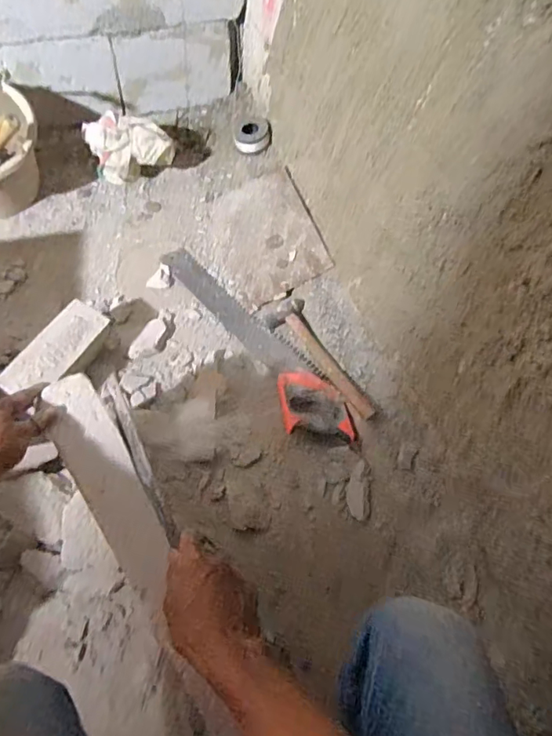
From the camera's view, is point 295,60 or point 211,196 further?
point 211,196

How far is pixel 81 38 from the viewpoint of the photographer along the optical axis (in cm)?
111.1

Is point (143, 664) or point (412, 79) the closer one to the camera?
point (412, 79)

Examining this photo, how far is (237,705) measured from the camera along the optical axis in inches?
17.84

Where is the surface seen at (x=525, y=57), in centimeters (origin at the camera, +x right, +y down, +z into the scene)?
(23.0, -28.6, 47.6)

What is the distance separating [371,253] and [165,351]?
42.9cm

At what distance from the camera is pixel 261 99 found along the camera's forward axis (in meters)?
1.228

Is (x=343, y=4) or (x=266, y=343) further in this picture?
(x=266, y=343)

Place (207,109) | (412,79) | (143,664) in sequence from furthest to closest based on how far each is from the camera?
(207,109), (143,664), (412,79)

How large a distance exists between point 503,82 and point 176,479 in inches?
27.64

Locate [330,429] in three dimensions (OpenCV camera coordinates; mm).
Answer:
(95, 107, 923)

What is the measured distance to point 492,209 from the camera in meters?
0.573

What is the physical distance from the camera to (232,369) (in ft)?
3.284

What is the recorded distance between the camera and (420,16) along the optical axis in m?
0.609

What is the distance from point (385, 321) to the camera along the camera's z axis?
0.910 metres

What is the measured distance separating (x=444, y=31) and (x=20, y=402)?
65.2 centimetres

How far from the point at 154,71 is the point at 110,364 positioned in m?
0.755

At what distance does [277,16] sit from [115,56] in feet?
1.299

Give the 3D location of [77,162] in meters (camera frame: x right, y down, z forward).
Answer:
(-0.498, -0.514, 1.278)

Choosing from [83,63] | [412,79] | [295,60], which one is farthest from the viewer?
[83,63]

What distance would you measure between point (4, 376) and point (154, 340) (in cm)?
27.9

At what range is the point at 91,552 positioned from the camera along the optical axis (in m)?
0.789

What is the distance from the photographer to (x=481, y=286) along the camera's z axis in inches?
24.93
